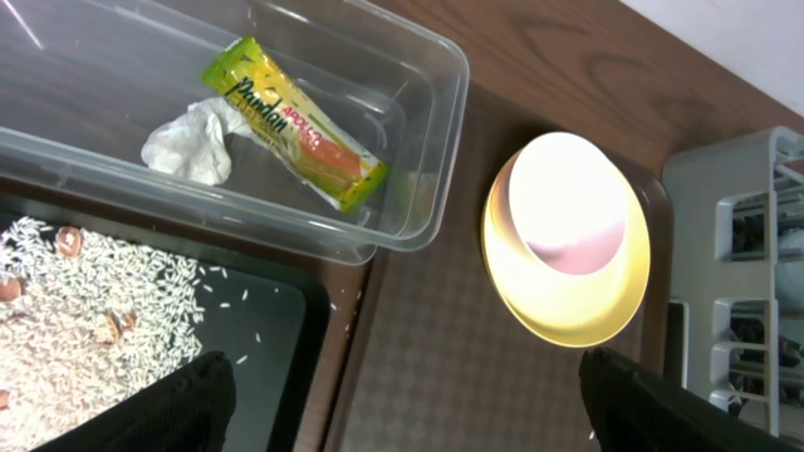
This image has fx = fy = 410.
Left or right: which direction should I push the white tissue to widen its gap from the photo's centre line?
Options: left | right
left

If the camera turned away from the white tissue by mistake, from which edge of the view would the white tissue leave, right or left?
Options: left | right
left

